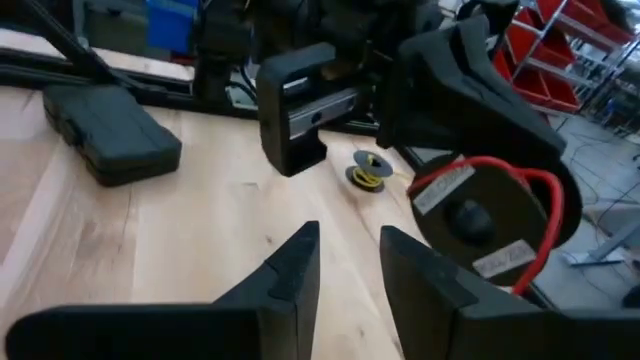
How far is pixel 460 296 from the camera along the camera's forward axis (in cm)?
6.2

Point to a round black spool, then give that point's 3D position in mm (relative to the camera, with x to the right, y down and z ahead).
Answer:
[480,214], at (75, 15, 152)

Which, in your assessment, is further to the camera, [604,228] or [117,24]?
[604,228]

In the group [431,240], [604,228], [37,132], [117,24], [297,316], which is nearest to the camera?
[297,316]

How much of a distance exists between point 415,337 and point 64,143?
0.436m

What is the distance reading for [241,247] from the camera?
0.335m

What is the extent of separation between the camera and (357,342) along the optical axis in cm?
29.4

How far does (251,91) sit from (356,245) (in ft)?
1.090

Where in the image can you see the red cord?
(555,208)

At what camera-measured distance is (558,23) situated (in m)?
2.361

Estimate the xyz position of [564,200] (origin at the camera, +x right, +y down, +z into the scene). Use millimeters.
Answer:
(102, 8, 135)

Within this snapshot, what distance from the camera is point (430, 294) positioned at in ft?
0.228

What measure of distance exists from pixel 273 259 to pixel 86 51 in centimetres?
49.4

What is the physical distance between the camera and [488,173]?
138 millimetres

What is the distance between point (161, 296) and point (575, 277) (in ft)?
7.976

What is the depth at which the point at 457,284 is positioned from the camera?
0.220 feet

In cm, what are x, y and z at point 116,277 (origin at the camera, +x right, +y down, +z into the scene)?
(-17.1, 8.0, 26.8)

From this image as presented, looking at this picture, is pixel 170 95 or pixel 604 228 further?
pixel 604 228

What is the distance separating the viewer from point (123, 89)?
0.428m
